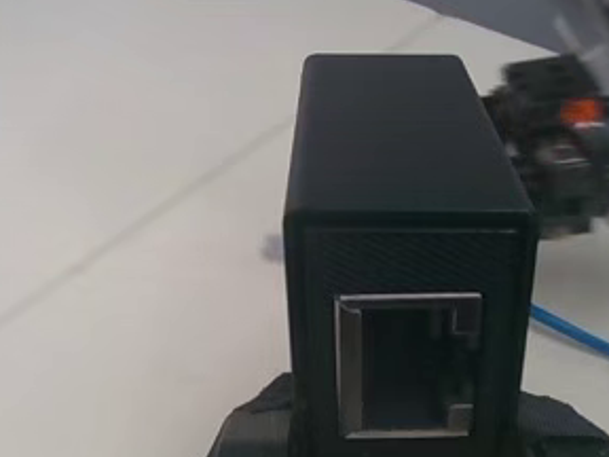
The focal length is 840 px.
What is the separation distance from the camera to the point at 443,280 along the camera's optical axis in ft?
0.24

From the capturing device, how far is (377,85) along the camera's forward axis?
0.11 metres

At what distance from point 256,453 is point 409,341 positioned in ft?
0.06

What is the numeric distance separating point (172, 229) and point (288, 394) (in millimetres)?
272

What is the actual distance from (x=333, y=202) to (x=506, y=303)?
1.8 centimetres

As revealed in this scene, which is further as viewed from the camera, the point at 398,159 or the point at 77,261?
the point at 77,261

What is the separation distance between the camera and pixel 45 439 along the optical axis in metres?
0.25

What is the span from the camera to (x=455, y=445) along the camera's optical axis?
0.08 m

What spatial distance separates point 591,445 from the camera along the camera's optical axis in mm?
73

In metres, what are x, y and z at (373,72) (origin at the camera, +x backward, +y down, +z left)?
(-0.111, -0.020, -0.009)

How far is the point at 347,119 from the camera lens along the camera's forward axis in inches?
3.73

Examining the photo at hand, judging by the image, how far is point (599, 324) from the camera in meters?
0.34

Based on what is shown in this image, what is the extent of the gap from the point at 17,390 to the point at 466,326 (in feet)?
0.72

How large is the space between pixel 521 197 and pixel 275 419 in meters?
0.03

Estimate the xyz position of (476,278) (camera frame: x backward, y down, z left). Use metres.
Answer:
(-0.074, 0.004, -0.015)

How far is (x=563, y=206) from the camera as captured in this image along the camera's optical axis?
0.29 meters

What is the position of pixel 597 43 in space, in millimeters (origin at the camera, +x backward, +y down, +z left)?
(-279, -60, -96)

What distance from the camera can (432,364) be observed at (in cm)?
7.7
